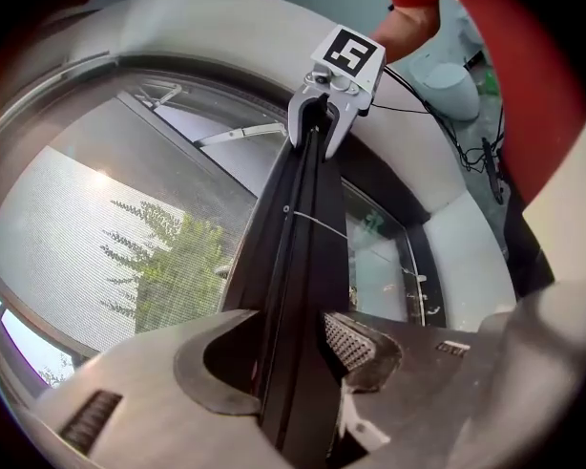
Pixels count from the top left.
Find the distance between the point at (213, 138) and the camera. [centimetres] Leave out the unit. 38.7
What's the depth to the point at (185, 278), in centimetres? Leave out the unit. 34.6
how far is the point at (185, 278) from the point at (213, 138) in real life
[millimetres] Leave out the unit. 442
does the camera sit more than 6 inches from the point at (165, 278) Yes.
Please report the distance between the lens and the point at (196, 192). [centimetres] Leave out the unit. 42.9
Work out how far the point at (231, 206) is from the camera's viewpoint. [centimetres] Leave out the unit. 53.1
